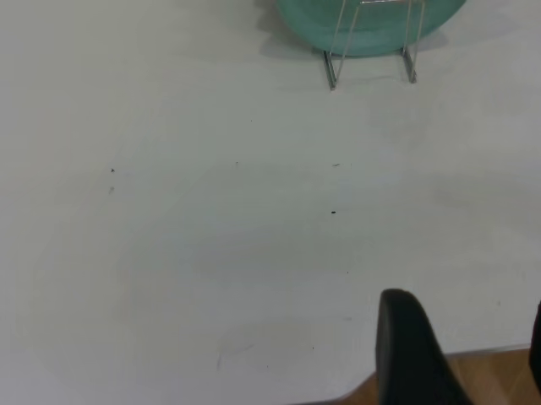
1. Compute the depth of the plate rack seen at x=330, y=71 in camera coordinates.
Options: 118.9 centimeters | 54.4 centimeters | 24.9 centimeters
54.4 centimeters
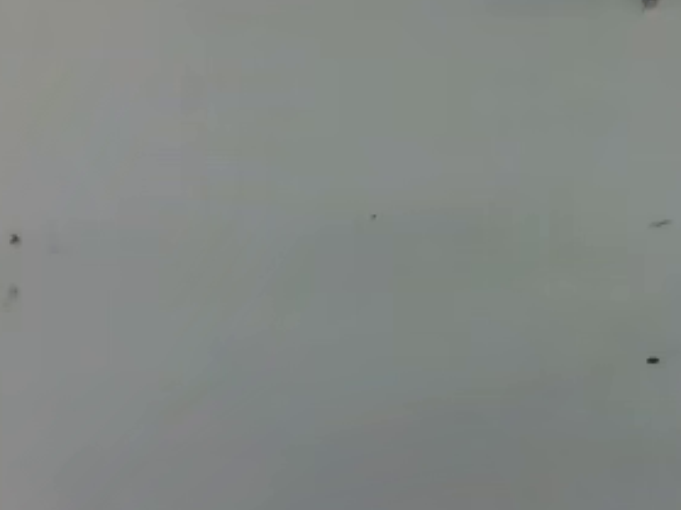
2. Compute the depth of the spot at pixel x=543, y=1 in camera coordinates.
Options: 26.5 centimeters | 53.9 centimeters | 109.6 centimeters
53.9 centimeters
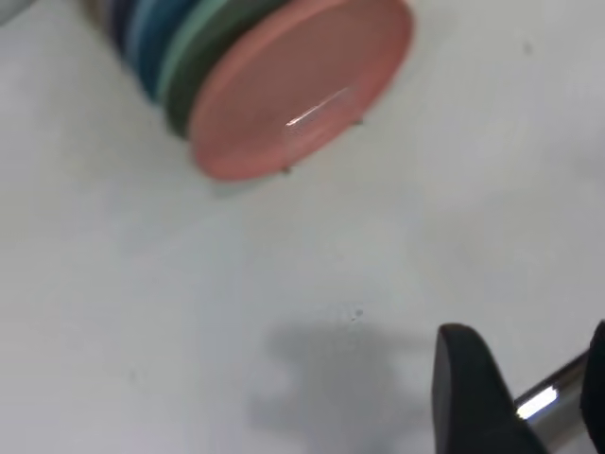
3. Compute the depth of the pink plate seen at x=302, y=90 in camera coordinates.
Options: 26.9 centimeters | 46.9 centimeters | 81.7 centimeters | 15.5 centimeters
46.9 centimeters
